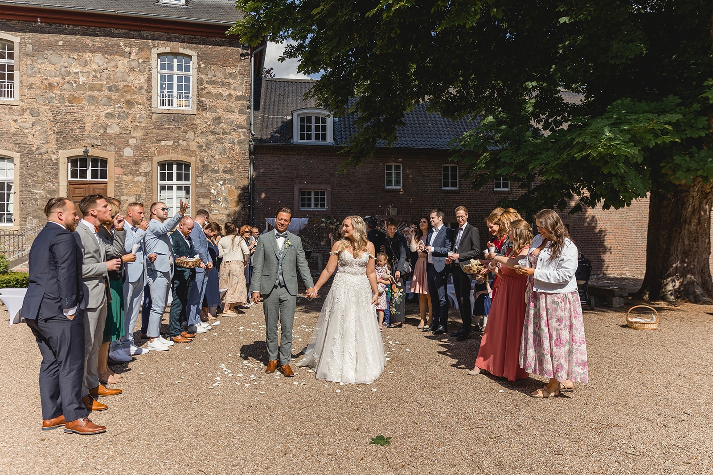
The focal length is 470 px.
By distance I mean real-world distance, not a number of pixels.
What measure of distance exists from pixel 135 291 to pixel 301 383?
2766 millimetres

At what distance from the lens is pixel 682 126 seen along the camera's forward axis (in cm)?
836

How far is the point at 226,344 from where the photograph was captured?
749 centimetres

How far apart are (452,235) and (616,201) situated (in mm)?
3214

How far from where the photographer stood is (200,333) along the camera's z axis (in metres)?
8.28

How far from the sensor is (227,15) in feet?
58.4

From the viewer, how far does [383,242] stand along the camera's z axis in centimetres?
1137

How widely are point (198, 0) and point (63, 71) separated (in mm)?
5886

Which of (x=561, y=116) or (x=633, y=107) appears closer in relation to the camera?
(x=633, y=107)

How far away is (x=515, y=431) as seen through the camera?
166 inches

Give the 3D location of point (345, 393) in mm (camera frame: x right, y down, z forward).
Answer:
(-126, 1734, 5234)

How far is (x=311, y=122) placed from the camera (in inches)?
795

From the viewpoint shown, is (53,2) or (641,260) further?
(641,260)

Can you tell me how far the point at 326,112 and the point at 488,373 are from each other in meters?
16.2

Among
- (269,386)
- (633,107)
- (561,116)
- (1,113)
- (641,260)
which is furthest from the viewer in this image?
(641,260)

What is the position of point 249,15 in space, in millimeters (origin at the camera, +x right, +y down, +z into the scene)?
(-2470, -5136, 10930)

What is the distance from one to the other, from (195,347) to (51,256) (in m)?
3.67

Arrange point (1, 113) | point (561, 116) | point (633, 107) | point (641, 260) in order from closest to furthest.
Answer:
point (633, 107) < point (561, 116) < point (1, 113) < point (641, 260)

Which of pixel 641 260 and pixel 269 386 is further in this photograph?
pixel 641 260

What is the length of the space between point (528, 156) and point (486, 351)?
4.73 meters

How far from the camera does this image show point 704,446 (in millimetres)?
3939

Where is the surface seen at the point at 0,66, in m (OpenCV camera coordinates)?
(-12.04, -5.79, 15.98)

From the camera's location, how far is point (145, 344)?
24.3ft
